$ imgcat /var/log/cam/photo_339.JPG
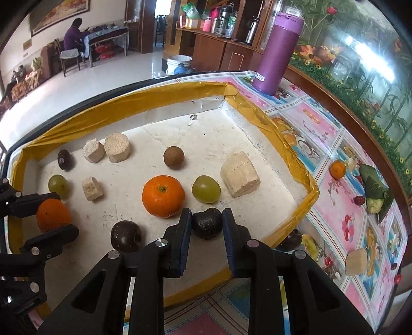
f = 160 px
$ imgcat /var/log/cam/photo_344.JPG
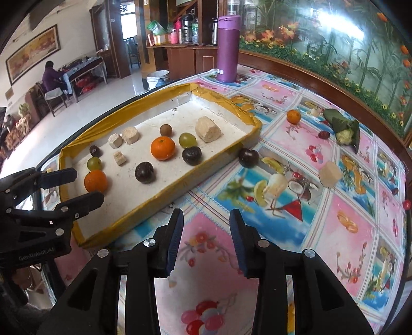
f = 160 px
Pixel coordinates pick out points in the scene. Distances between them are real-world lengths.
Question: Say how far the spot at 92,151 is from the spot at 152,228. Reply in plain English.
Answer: 17.1cm

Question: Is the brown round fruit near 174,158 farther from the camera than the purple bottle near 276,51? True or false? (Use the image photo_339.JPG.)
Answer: False.

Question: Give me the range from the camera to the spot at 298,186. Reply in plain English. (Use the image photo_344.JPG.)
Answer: About 19.5cm from the camera.

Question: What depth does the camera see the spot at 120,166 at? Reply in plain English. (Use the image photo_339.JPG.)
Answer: About 14.9cm.

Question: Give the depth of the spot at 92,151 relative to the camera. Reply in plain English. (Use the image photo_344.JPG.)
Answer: The spot at 92,151 sits about 21.7cm away.

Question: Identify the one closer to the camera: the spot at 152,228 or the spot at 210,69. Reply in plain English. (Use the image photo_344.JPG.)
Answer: The spot at 152,228 is closest.

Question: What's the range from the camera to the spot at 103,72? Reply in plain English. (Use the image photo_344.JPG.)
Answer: It's about 252.0cm away.

